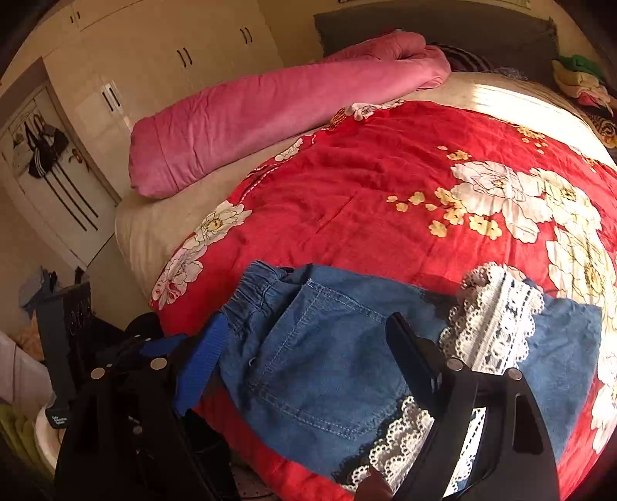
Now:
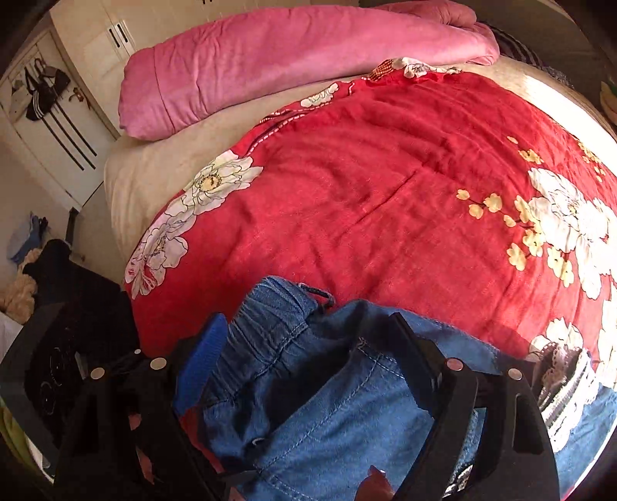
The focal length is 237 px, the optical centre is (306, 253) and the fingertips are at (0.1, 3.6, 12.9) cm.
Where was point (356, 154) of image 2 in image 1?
[315, 189]
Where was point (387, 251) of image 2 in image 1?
[337, 245]
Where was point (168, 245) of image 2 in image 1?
[188, 267]
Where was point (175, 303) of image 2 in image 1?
[194, 306]
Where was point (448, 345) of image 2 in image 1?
[376, 285]
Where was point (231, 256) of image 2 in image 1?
[234, 265]
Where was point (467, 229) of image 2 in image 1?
[395, 220]
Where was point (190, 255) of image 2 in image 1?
[204, 271]
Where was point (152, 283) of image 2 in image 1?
[177, 293]
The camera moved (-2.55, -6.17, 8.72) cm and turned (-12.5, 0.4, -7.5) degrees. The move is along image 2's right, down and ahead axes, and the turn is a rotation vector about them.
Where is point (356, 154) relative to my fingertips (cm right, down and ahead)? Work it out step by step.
Same point in image 1: (315, 189)
Lens distortion: too large to triangulate
Estimated depth ≈ 23.3 cm
Right of the camera ≈ 5.4 cm
Down from the camera ≈ -10.6 cm
Offset = (right, down, depth) - fingertips = (5.4, -10.6, 23.3) - (0.1, 3.6, 12.9) = (5.3, -14.2, 10.4) cm
Would closing now pinch that exact spot? no
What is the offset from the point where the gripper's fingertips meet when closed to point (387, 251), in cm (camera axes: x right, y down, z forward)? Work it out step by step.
Same point in image 1: (337, 245)
Lens distortion: small
Without the rotation = (337, 245) rotated by (12.5, -0.4, 7.5) degrees = (340, 196)
Disparity in y = 196 - 251 = -55 px
Pixels from centre = 196 - 253 = -57 px
Depth = (focal length × move down - pixels from centre × move ahead) / disparity = (237 × (-6.17) - (-57) × 8.72) / (-55) = (-1462.29 - (-497.04)) / (-55) = -965.25 / (-55) = 17.6 cm
Right of the camera ≈ 6.2 cm
Down from the camera ≈ -0.2 cm
Offset = (right, down, depth) - fingertips = (6.2, -0.2, 17.6) - (0.1, 3.6, 12.9) = (6.1, -3.8, 4.7) cm
Would closing now pinch that exact spot? no
